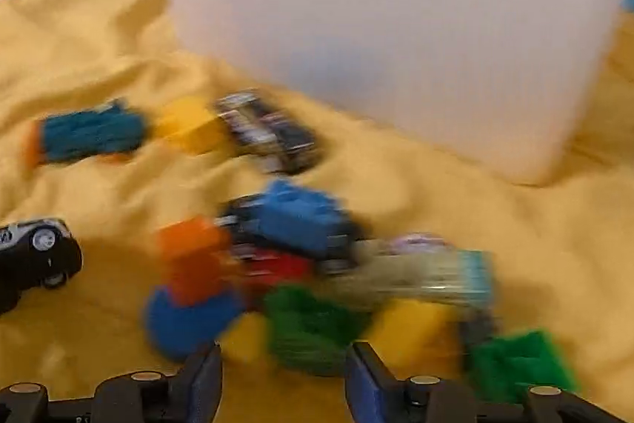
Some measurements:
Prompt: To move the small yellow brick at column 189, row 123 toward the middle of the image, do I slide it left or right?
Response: Right.

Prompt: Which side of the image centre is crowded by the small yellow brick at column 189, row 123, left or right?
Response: Left.

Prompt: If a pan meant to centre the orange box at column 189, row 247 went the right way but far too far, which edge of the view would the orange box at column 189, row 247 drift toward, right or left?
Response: Right.

